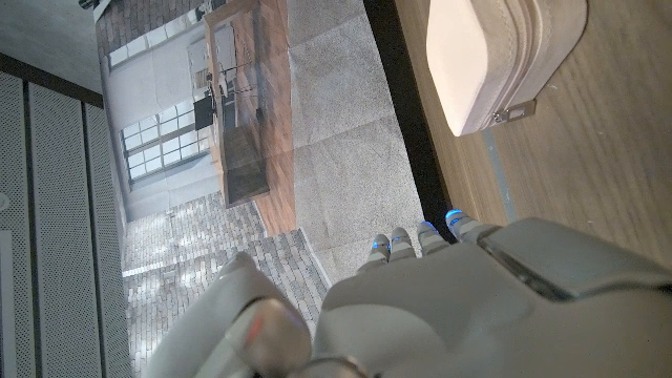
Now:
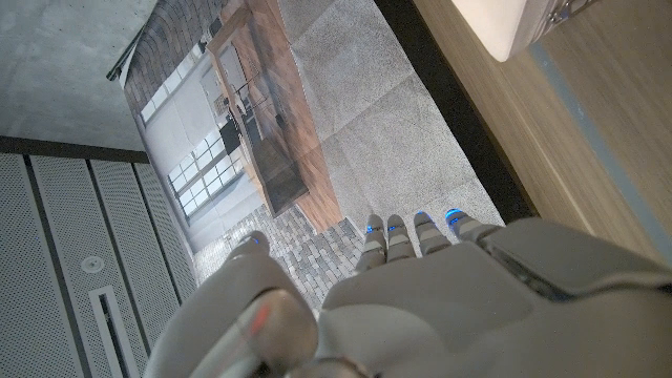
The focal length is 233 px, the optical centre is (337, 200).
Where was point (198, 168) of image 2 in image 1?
[159, 133]
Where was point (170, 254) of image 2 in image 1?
[100, 214]
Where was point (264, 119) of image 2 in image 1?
[244, 107]
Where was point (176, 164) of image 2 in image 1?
[135, 121]
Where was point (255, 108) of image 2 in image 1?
[238, 94]
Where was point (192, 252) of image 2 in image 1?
[126, 220]
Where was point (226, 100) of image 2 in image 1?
[209, 75]
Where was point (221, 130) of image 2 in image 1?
[195, 103]
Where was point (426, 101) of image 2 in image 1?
[398, 143]
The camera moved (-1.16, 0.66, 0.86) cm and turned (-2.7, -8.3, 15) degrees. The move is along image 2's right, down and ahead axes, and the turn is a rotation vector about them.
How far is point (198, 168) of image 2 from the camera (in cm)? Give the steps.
Same point in image 1: (159, 133)
Lens distortion: small
Without the rotation = (159, 133) rotated by (2.7, 8.3, -15) degrees = (195, 168)
Shift in x = 195 - 198 = -3 px, too small to triangulate
Depth by eye ≈ 69.1 cm
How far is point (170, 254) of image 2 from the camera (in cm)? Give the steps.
Same point in image 1: (100, 214)
Lens distortion: small
Without the rotation = (100, 214) rotated by (2.7, 8.3, -15) degrees = (170, 251)
Shift in y = 251 - 254 = -3 px, too small to triangulate
Depth by eye ≈ 134.4 cm
